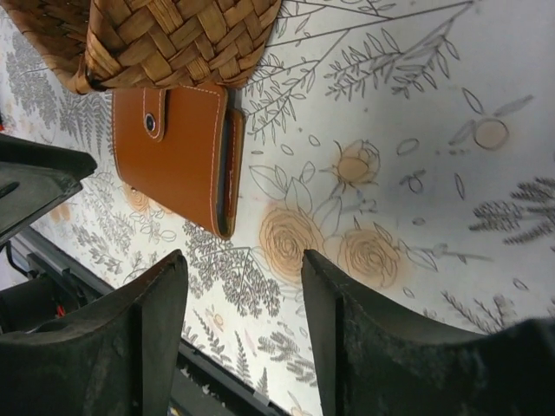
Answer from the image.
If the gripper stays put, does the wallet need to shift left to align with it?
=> nope
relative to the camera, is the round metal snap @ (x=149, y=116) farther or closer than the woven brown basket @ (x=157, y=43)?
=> farther
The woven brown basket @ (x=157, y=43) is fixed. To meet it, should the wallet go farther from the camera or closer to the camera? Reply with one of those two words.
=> closer
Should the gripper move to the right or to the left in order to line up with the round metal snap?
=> left
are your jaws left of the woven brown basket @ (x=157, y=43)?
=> nope
